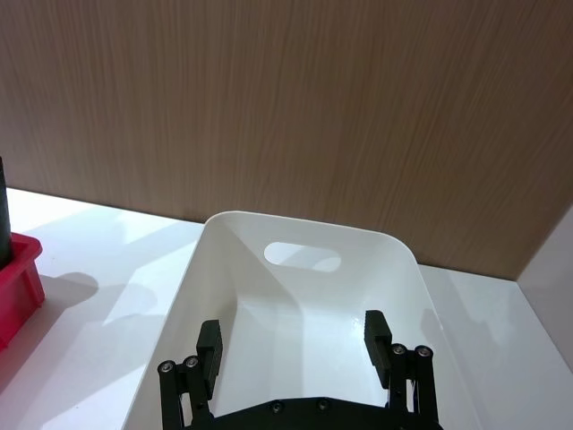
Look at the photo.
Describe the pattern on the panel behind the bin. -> Fine, streaky wood grain
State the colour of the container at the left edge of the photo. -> The container at the left edge is pinkish red.
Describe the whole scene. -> An empty white plastic bin with an oval slot in its far side sits on a white surface, in front of a brown wood-grain panel. Part of a red container with something dark above it is visible at the left edge. Two black gripper fingers reach in from the bottom of the photo, in front of the bin.
Along the viewing direction, how far away is the spot at (509, 144), in cm? Format: JSON -> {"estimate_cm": 41.8}
I need to know if the white box at (305, 305) is closer than 30 cm to the camera. Format: JSON -> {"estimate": false}
